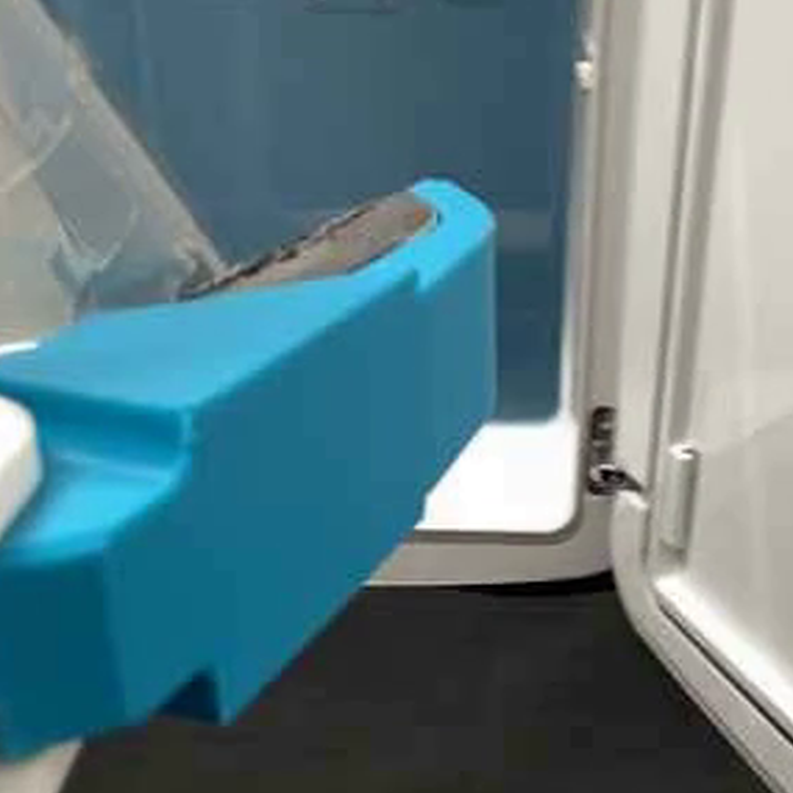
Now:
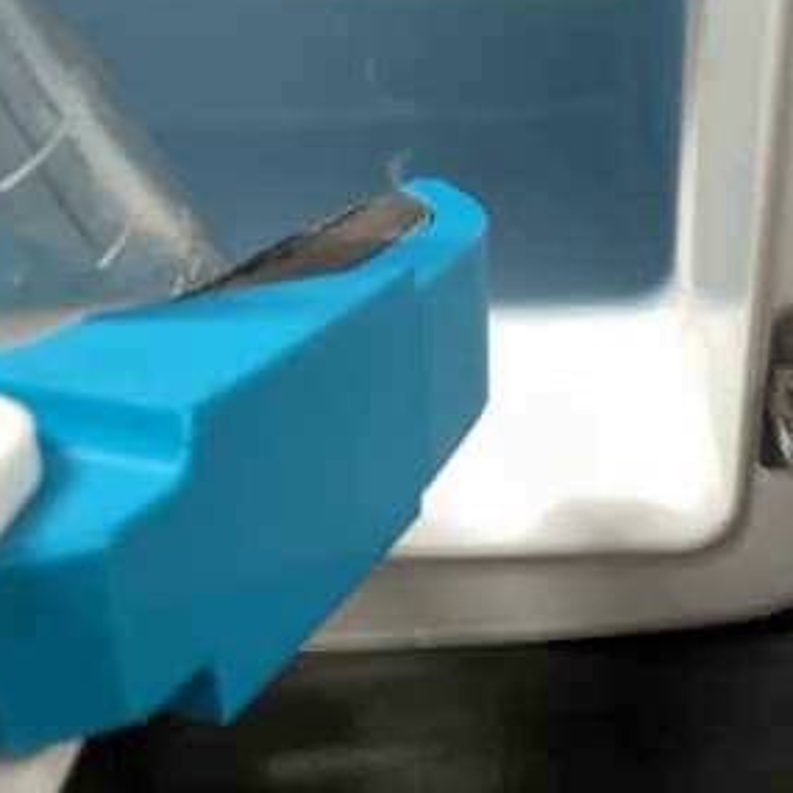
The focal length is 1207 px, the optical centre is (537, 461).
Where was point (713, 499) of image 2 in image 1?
[566, 507]
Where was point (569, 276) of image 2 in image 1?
[501, 402]
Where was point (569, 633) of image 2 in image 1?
[485, 581]
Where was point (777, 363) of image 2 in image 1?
[594, 437]
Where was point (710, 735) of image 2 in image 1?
[555, 628]
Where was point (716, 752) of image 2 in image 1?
[557, 635]
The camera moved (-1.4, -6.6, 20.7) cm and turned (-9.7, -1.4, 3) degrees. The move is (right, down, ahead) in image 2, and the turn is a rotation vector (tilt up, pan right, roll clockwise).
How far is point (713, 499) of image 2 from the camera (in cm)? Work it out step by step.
Match in image 1: (566, 507)
Lens distortion: small
Corrected for the turn = (566, 507) rotated by (9.7, 1.4, -3) degrees = (593, 299)
Disparity in y = 299 - 499 = -200 px
Pixels from centre = 299 - 461 = -162 px
Depth = (focal length * move down - pixels from centre * move ahead) / disparity = (1207 * (-6.6) - (-162) * 20.7) / (-200) = (-7966.2 - (-3353.4)) / (-200) = -4612.8 / (-200) = 23.1 cm
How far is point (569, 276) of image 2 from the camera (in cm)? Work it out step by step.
Match in image 1: (501, 402)
Lens distortion: small
Corrected for the turn = (501, 402) rotated by (9.7, 1.4, -3) degrees = (522, 195)
Disparity in y = 195 - 276 = -81 px
Pixels from centre = 195 - 461 = -266 px
Depth = (focal length * move down - pixels from centre * move ahead) / disparity = (1207 * (-6.6) - (-266) * 20.7) / (-81) = (-7966.2 - (-5506.2)) / (-81) = -2460 / (-81) = 30.4 cm
